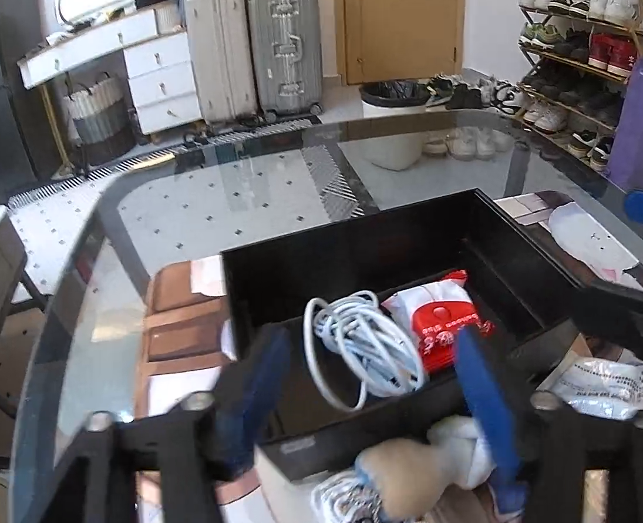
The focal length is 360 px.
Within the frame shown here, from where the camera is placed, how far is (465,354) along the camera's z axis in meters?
0.099

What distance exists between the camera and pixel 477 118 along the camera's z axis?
1.774ft

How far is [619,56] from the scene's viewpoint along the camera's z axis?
826 millimetres

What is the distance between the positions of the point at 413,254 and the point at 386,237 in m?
0.028

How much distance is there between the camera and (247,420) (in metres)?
0.078

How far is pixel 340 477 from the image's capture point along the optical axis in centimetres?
14.9

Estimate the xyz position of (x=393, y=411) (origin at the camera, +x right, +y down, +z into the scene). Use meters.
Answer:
(0.026, 0.058, 0.129)

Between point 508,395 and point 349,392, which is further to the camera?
point 349,392

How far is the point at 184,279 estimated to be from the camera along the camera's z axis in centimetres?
29.6

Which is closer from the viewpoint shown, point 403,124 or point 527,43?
point 403,124

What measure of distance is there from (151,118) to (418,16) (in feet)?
5.802

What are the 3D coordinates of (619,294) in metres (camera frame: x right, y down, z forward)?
(0.079, 0.011, 0.072)

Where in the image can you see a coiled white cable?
[357, 346]

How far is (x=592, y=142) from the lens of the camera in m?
1.152

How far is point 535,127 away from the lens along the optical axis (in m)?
1.487

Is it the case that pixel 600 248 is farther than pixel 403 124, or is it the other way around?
pixel 403 124

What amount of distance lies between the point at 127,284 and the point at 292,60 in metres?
1.598

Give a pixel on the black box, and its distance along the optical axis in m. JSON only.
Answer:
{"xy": [352, 234], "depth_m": 0.217}

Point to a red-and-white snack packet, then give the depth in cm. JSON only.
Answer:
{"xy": [445, 322], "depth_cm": 20.7}

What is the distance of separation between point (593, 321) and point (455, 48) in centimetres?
266.2
